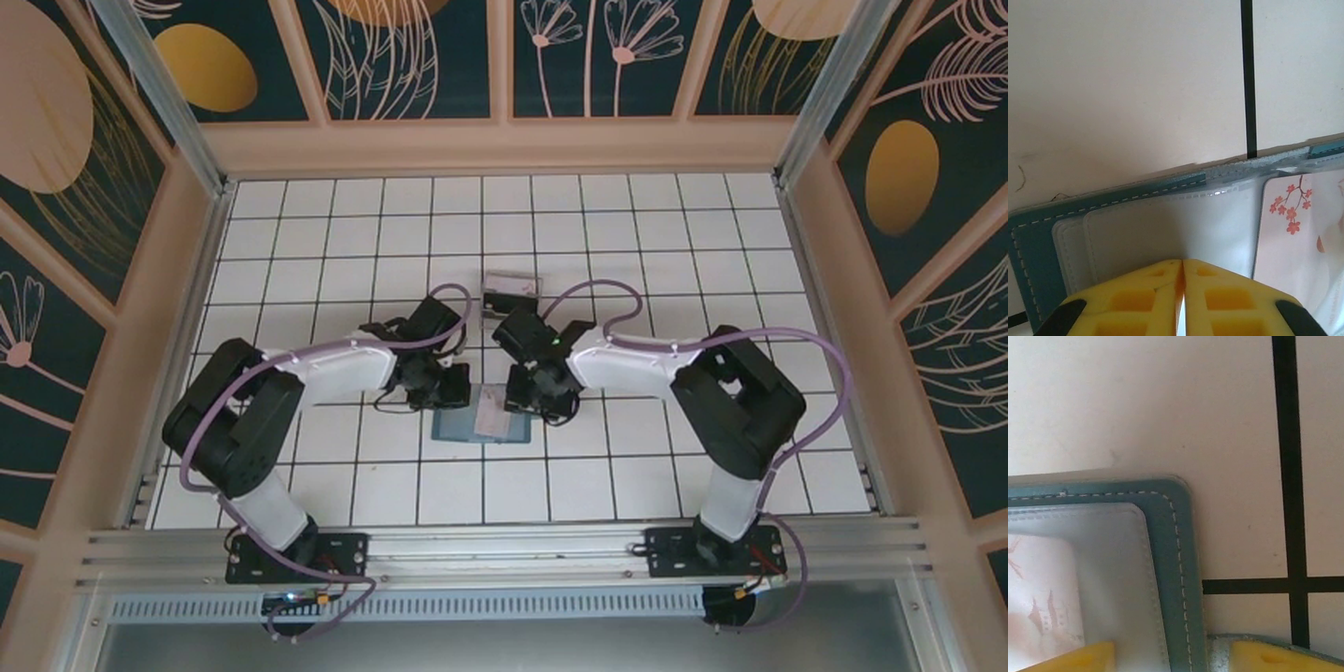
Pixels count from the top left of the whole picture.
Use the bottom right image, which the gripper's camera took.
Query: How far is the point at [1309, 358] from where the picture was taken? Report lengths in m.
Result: roughly 0.065 meters
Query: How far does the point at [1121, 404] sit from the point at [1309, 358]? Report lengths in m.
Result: roughly 0.036 meters
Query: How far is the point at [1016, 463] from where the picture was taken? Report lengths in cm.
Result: roughly 8.5 centimeters
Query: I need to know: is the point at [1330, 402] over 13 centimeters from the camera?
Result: no
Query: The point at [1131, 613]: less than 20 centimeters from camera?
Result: yes
